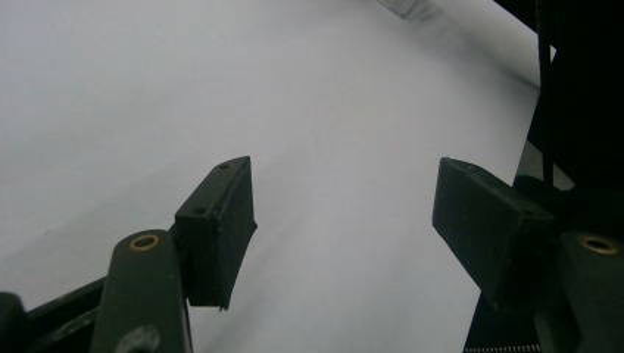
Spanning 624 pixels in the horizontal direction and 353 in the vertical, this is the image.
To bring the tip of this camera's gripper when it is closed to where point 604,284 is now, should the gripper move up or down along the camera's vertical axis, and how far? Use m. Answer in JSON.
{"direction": "down", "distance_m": 0.016}

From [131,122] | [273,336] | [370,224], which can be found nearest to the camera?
[273,336]

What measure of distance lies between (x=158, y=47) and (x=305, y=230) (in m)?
0.15

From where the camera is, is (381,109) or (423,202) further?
(381,109)

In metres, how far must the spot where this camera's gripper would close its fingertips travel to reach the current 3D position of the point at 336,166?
0.09

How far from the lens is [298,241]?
0.17 metres

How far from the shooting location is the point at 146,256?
0.215 ft

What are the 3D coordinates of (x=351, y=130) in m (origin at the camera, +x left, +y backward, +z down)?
(-0.027, -0.227, -0.033)

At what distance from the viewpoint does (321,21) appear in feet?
0.93

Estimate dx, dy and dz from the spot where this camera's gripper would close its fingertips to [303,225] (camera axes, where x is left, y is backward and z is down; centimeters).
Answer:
(1.4, -6.4, 2.5)

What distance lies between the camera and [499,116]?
1.025 ft

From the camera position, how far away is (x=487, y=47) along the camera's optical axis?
1.257ft

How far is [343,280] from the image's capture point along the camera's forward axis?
6.64 inches

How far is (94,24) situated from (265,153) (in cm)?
13.1

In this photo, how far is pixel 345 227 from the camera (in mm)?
185

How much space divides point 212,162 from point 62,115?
75 millimetres

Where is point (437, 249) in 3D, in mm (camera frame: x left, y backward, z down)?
(-80, -202, 46)

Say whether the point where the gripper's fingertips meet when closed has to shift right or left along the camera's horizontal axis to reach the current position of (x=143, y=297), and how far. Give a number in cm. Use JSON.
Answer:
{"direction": "left", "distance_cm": 3.9}

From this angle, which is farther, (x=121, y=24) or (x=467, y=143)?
(x=467, y=143)

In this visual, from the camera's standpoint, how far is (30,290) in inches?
4.74

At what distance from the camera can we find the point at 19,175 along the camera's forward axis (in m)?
0.14

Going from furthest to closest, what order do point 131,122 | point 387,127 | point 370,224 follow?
point 387,127
point 370,224
point 131,122

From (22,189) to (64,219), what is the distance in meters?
0.02

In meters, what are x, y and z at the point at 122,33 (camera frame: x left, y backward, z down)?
(0.118, -0.197, -0.089)

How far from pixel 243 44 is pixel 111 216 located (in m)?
0.15

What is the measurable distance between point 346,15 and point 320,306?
26.3 centimetres
